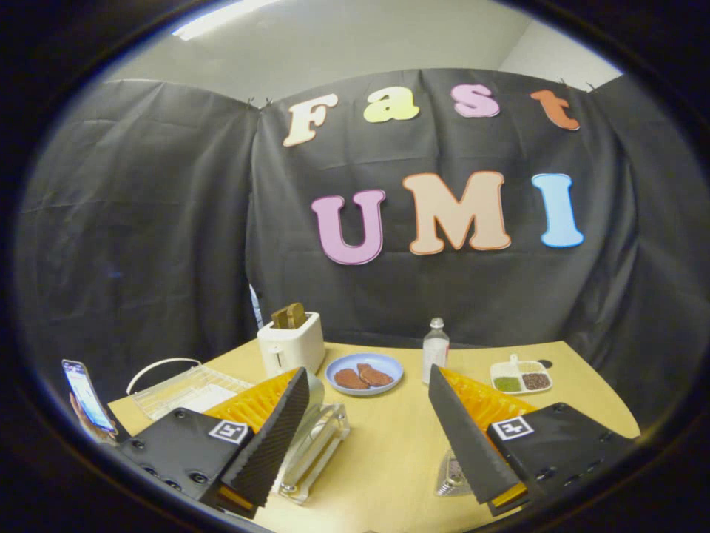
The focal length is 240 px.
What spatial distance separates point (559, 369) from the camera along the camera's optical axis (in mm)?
402

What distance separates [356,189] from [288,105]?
2.530 feet

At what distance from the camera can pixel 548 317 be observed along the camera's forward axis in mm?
633

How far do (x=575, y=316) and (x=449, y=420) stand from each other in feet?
2.914

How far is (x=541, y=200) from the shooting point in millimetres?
652

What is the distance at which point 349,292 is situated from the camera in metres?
0.987

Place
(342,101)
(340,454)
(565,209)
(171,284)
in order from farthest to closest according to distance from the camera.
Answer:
1. (342,101)
2. (171,284)
3. (565,209)
4. (340,454)

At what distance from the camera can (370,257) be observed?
0.932 m

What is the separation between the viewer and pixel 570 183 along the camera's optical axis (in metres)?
0.578

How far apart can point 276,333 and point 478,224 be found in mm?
755

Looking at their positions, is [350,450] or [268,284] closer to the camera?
[350,450]

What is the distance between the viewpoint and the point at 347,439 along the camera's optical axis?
0.338 metres

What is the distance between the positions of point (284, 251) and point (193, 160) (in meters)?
0.697

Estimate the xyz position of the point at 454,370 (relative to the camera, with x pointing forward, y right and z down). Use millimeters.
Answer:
(566, 267, 326)

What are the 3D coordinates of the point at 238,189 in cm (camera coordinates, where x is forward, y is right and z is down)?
(106.4, -59.1, -44.2)

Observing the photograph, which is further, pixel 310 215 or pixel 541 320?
pixel 310 215

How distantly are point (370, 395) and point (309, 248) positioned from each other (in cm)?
72.6

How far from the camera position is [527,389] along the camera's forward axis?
367 millimetres

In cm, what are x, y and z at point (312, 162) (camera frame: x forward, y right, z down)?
(98.5, -19.8, -53.3)

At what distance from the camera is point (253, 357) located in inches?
28.11

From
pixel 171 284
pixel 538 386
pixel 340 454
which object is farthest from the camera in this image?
pixel 171 284

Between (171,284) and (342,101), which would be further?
(342,101)

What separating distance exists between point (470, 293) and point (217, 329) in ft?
3.677
